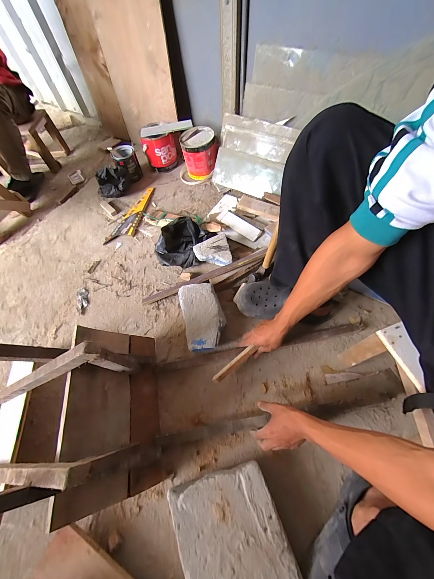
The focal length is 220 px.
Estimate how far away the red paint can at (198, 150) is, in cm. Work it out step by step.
Edge pixels: (198, 126), (198, 180)
Physical size ≈ 25.4 cm
Apparent size = 180 - 126 = 54 px
Depth = focal length · physical size / apparent size = 220 · 25.4 / 54 = 103.5 cm
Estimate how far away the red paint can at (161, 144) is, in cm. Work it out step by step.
Edge pixels: (154, 123), (165, 172)
Physical size ≈ 24.4 cm
Apparent size = √((165 - 154)² + (172 - 123)²) = 50 px
Depth = focal length · physical size / apparent size = 220 · 24.4 / 50 = 107.4 cm
